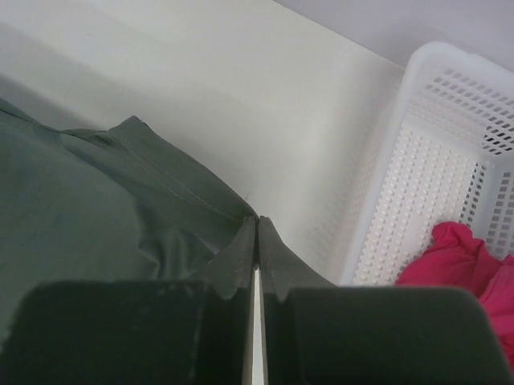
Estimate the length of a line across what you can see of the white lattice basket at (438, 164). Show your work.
Physical size ≈ 24.9 cm
Edges: (422, 47), (422, 251)
Apparent size = 251 - 47 = 204 px
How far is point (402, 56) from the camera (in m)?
0.398
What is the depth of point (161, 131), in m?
0.357
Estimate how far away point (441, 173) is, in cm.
42.7
